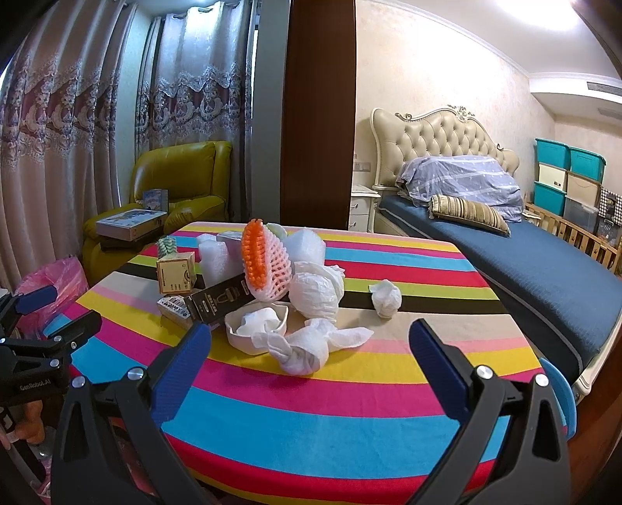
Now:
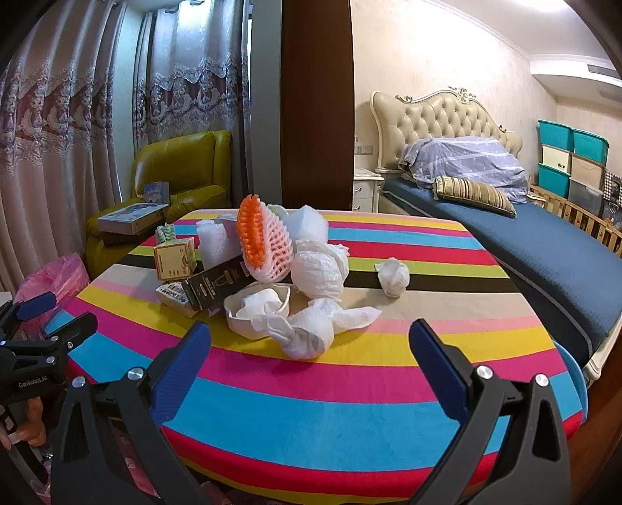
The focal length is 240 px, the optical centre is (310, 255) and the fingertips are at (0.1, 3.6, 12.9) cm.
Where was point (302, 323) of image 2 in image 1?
[299, 341]
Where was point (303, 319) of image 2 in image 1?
[301, 338]
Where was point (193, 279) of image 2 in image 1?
[196, 296]
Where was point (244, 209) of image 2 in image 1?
[248, 233]
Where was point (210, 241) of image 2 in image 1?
[212, 259]
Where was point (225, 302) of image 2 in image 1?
[225, 318]
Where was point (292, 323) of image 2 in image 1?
[290, 342]
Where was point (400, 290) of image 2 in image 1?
[392, 312]
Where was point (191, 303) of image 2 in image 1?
[192, 318]
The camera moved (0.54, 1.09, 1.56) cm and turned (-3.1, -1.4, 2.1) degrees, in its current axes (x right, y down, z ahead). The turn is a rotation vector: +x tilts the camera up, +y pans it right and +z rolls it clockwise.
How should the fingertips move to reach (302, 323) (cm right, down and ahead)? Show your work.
Match in image 1: (299, 341)
Lens distortion: small
With the camera's turn undone = (299, 341) rotated by (3.1, 1.4, -2.1) degrees = (308, 327)
Parallax in x = 308 - 302 = 6 px, too small to triangulate
Depth ≈ 21.5 cm
Right of the camera = (x - centre x) · depth / focal length = (302 - 310) · 21.5 / 240 = -0.7 cm
Down from the camera = (y - centre y) · depth / focal length = (323 - 255) · 21.5 / 240 = 6.1 cm
Offset = (right, down, depth) - fingertips = (-0.7, 6.1, 21.5) - (0.1, 3.6, 12.9) = (-0.8, 2.5, 8.6) cm
If I closed now, would that point be between the fingertips? no
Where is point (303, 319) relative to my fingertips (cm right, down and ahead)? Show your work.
Match in image 1: (301, 338)
Lens distortion: small
With the camera's turn undone = (301, 338) rotated by (3.1, 1.4, -2.1) degrees = (310, 324)
Parallax in x = 310 - 303 = 7 px, too small to triangulate
Depth ≈ 21.9 cm
Right of the camera ≈ -0.7 cm
Down from the camera ≈ 6.0 cm
Offset = (right, down, depth) - fingertips = (-0.7, 6.0, 21.9) - (0.1, 3.6, 12.9) = (-0.8, 2.4, 9.0) cm
If I closed now, would that point be between the fingertips? no
